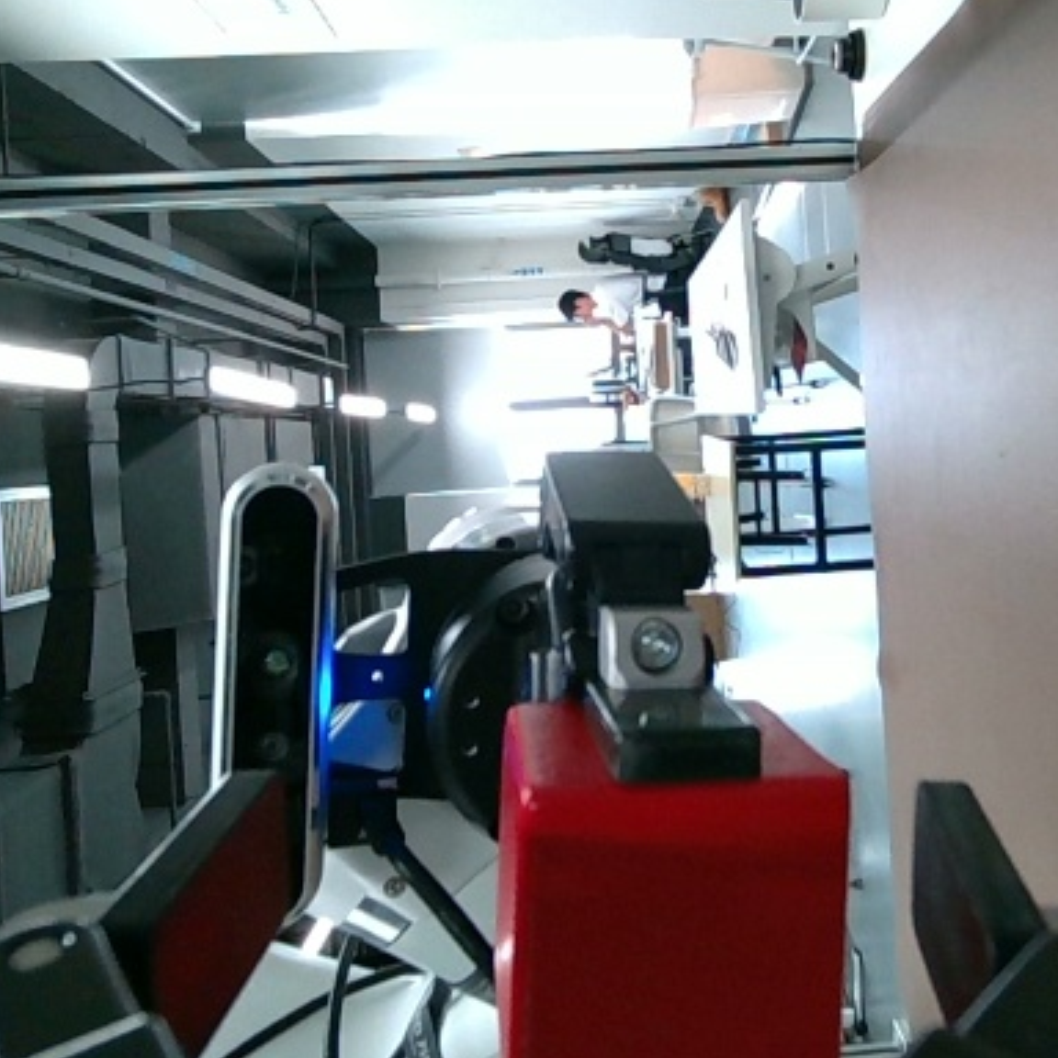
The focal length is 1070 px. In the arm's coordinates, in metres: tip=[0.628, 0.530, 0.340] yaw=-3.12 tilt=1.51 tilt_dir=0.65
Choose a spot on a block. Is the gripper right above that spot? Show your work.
Block: at (673, 940)
Going straight down, the gripper lands at: (608, 805)
Offset right in the picture ≈ 0.022 m
Offset up in the picture ≈ 0.001 m
Picture right, in the arm's axes = (cos(yaw), sin(yaw)) = (cos(-3.12), sin(-3.12)) = (-1.000, -0.022)
Picture up, in the arm's axes = (-sin(yaw), cos(yaw)) = (0.022, -1.000)
Move = offset right · picture right + offset up · picture up = 0.022 · (-1.000, -0.022) + 0.001 · (0.022, -1.000) = (-0.022, -0.001) m
Goal = tip + move = (0.628, 0.530) + (-0.022, -0.001) = (0.606, 0.529) m
Distance to move = √((-0.022)² + (-0.001)²) = 0.022 m
Lined up (within 0.02 m)? 0.022 ≥ 0.02, so no
